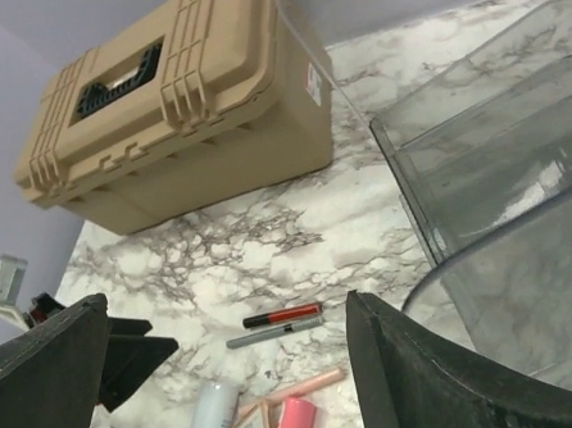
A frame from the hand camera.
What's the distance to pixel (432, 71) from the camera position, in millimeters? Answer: 650 millimeters
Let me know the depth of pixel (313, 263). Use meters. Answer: 0.607 meters
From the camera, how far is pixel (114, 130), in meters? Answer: 0.602 meters
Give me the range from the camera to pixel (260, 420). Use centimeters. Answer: 50.1 centimeters
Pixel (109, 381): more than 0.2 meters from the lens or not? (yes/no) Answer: yes
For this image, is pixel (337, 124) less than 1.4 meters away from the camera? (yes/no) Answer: yes
